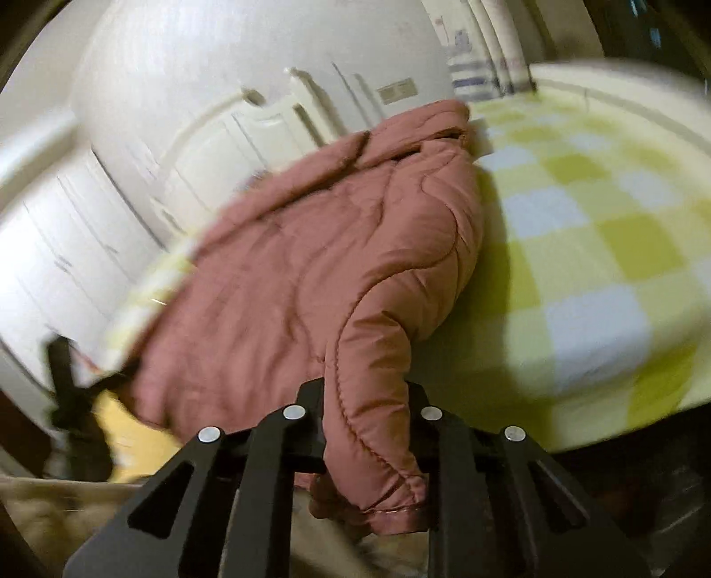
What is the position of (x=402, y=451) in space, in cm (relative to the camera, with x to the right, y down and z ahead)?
(1.3, 4.1, 6.5)

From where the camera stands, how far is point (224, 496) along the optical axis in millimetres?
53

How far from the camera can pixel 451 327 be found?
0.138 m

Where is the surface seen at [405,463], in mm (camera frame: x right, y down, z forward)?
(14, 44, 62)

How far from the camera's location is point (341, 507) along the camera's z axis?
0.225ft

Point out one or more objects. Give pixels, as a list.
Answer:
- checked sheet (600, 222)
- jacket (311, 267)

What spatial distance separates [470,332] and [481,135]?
0.332 m

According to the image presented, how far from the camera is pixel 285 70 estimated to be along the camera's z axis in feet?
3.115

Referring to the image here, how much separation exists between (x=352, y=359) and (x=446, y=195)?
12.2 cm

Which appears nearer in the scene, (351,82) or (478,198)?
(478,198)

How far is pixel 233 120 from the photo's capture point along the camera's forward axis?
3.637ft

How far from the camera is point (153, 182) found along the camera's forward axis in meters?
1.357

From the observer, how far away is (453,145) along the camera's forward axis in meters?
0.245

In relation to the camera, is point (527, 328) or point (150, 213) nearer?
point (527, 328)

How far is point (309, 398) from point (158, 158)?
1.935 meters

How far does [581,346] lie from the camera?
9.0cm

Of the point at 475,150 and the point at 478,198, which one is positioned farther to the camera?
the point at 475,150

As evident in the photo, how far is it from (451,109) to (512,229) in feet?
0.856
